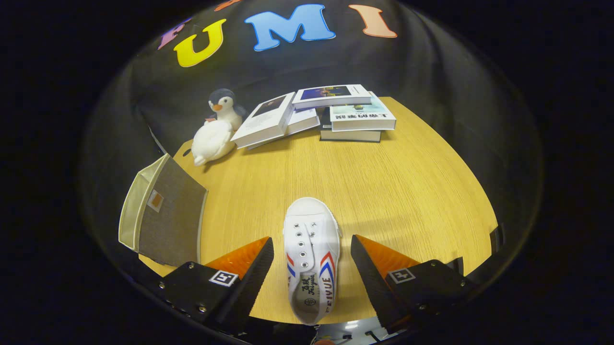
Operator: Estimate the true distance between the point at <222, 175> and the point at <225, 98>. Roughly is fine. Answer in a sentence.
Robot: The point at <222, 175> and the point at <225, 98> are 12 in apart.
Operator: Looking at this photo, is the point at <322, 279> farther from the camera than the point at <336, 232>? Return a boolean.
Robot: false
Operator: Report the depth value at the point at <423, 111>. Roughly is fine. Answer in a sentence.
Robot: The distance from the camera to the point at <423, 111> is 24 in.
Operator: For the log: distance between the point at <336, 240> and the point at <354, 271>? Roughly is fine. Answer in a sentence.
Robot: The point at <354, 271> lies at a distance from the point at <336, 240> of about 3 in.
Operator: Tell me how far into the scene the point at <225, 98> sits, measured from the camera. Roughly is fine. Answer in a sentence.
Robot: The distance between the lens and the point at <225, 98> is 17 in.
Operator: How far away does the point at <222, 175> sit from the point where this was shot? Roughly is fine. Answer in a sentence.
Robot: The point at <222, 175> appears at a camera distance of 17 in.
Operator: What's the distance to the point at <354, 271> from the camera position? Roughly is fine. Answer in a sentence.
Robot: Measured from the camera, the point at <354, 271> is 8 in away.
